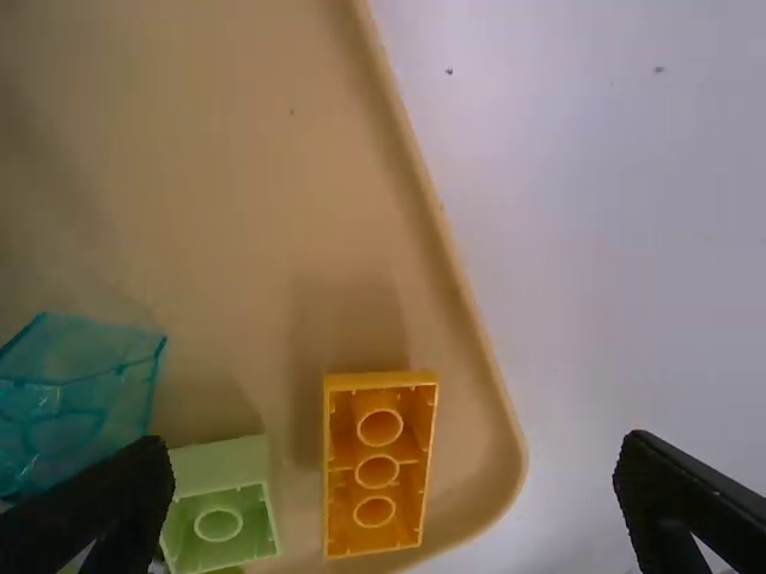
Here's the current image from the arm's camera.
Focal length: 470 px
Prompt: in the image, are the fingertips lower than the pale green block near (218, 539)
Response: no

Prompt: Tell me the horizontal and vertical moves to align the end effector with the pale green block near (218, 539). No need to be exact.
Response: left by 2 inches, down by 2 inches

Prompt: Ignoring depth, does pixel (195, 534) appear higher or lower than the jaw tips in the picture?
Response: lower

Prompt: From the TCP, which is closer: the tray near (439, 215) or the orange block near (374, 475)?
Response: the orange block

